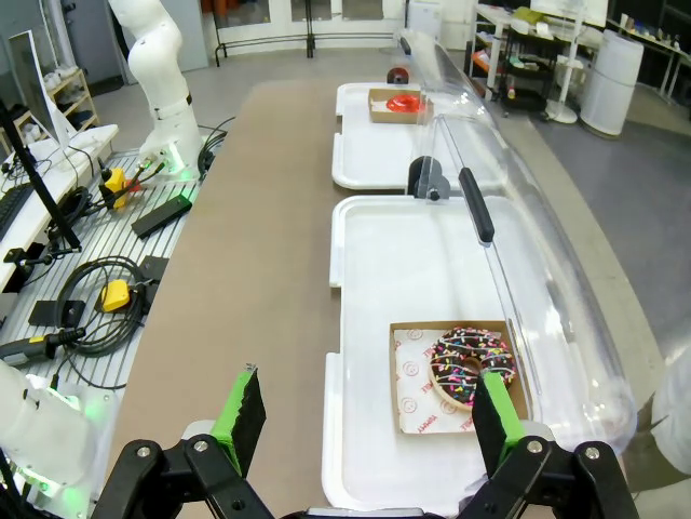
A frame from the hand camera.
Need the camera-distance difference: the spot at (387, 35) minus the spot at (248, 87). Answer in a sentence.
In this image, the spot at (387, 35) is behind the spot at (248, 87) by roughly 71 cm.
Would you say the spot at (634, 358) sits under 60 cm away from the camera?
no
As seen in the photo, which lies farther from the camera: the spot at (625, 297) or the spot at (109, 138)? Answer in a sentence.
Between the spot at (109, 138) and the spot at (625, 297), the one that lies farther from the camera is the spot at (625, 297).
Depth check: which is nearer the camera, the spot at (357, 354) or the spot at (585, 195)? Answer in a sentence.
Between the spot at (357, 354) and the spot at (585, 195), the one closer to the camera is the spot at (357, 354).
How far apart are the spot at (387, 35) and the spot at (625, 297) in real space, point to point? Answer in a sentence.
From the spot at (387, 35) to the spot at (625, 297) it is 372 cm.
how far is the spot at (109, 138) from the spot at (585, 195) in real life
Answer in a sentence.
A straight line from the spot at (585, 195) to the spot at (109, 138) would be 243 cm long.
Can you estimate how far the spot at (634, 358) is from the spot at (248, 87)? Answer in a sentence.
The 3D distance between the spot at (248, 87) and the spot at (634, 358) comes to 340 cm.
